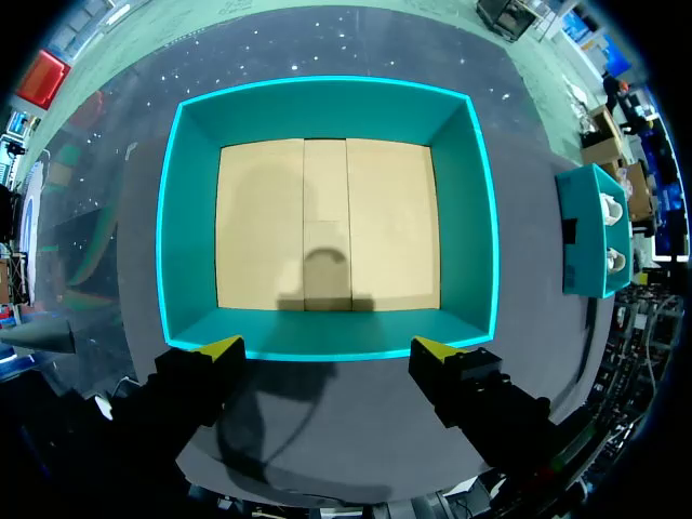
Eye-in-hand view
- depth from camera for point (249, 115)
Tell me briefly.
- Relative to the camera, point (249, 115) sits at a depth of 24.6 cm.
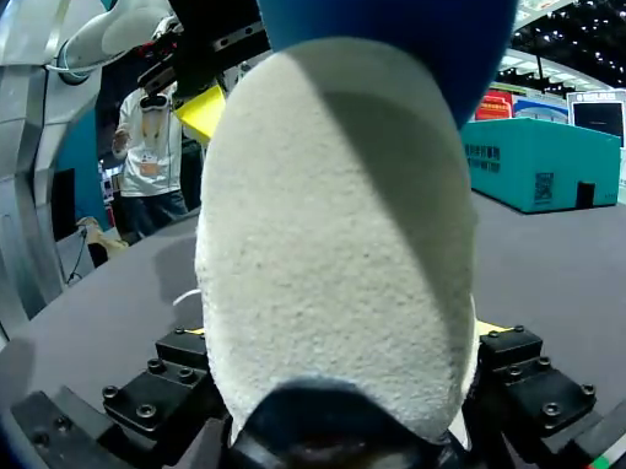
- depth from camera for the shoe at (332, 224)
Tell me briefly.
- Relative to the camera, the shoe at (332, 224) sits at a depth of 4.7 cm.
